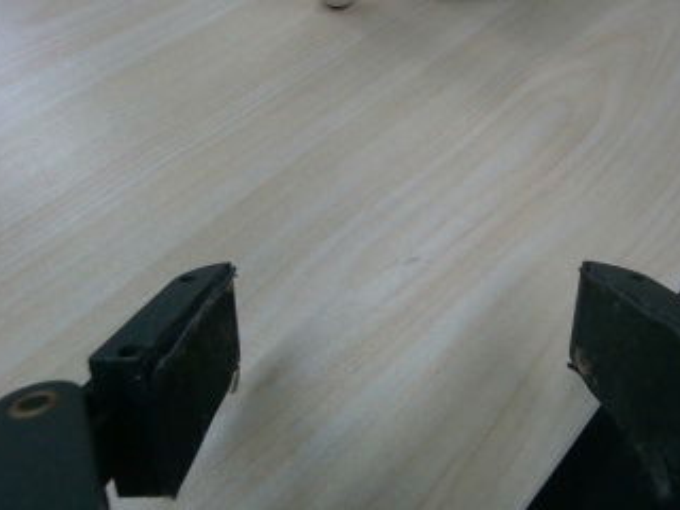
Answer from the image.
Question: Can you tell how far the surface at [470, 228] is from the camera? (in cm) Number only.
Answer: 13.5

Question: how far the surface at [228, 372] from the surface at [470, 228]
(in cm) Number only.
Answer: 8.0

Question: What's the distance to the surface at [228, 372] from the camera position? (in cm) Number only.
Answer: 9.5

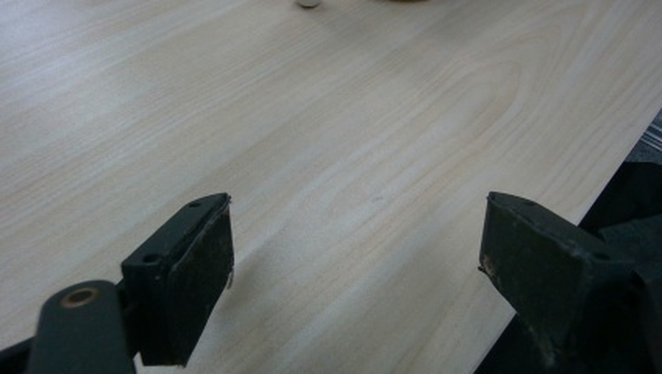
Question: Can you tell how far the surface at [178, 281] is from the camera? (in cm) Number only.
Answer: 6.3

Question: how far the surface at [525, 342] from the surface at [178, 281]
(in cm) Number only.
Answer: 10.4

Question: What's the distance to the surface at [620, 287] from the camera position? (in cm) Number only.
Answer: 6.2

